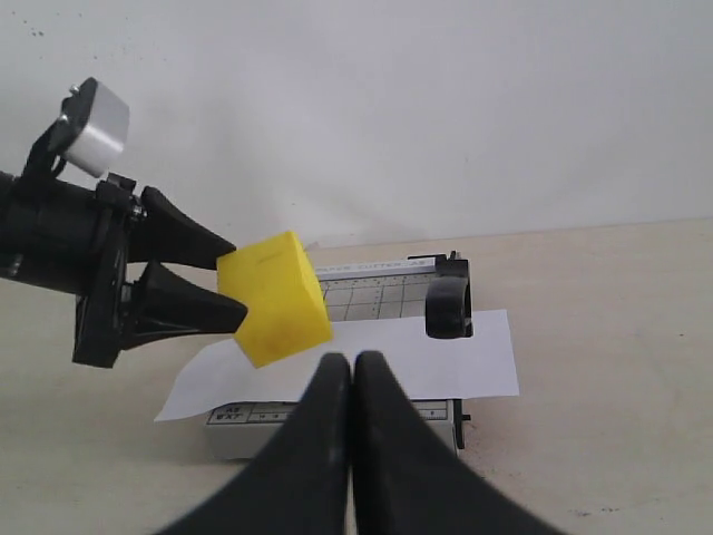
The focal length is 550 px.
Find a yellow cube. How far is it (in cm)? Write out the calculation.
Pixel: (269, 273)
Opposite edges: (253, 244), (292, 354)
Apparent span = sqrt((292 - 253)**2 + (354 - 244)**2) = 117 px
Actual span ~ 7.9 cm
Distance = focal length * actual span / apparent span = 550 * 7.9 / 117 = 37.1 cm
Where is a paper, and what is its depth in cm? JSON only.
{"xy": [474, 367], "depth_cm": 39.3}
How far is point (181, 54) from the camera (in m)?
0.648
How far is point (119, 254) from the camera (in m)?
0.302
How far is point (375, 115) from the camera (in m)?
0.636
